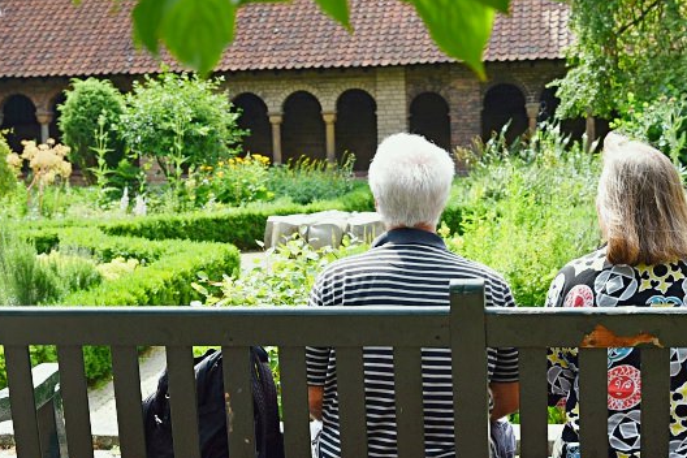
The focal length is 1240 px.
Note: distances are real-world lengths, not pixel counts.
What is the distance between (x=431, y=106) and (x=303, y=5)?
3.86m

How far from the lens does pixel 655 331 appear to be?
8.36 ft

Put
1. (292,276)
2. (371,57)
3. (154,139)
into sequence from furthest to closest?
(371,57) → (154,139) → (292,276)

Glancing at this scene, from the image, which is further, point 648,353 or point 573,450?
point 573,450

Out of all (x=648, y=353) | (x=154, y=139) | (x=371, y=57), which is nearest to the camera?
(x=648, y=353)

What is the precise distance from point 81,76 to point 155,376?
57.3 feet

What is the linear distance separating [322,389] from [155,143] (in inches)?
578

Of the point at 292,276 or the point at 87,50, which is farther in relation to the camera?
the point at 87,50

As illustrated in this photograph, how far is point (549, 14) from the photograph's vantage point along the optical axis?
23.1 meters

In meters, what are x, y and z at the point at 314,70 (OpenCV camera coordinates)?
(-0.56, -3.02, 23.79)

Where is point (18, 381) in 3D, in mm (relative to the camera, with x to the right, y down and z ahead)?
(-749, 353, 2860)

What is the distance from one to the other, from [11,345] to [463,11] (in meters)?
1.99

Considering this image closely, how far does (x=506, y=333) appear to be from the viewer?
260 cm

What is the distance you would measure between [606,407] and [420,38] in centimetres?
2099

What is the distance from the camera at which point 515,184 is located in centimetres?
921

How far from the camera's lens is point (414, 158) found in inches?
122

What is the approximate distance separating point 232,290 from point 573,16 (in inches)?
479

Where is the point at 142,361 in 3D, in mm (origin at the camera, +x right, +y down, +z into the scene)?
(-1247, 819, 7697)

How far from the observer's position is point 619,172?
3.05 m

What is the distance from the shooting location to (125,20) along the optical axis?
24909 mm

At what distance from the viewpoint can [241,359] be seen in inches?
108

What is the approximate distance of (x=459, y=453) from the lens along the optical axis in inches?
105

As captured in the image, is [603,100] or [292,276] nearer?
[292,276]
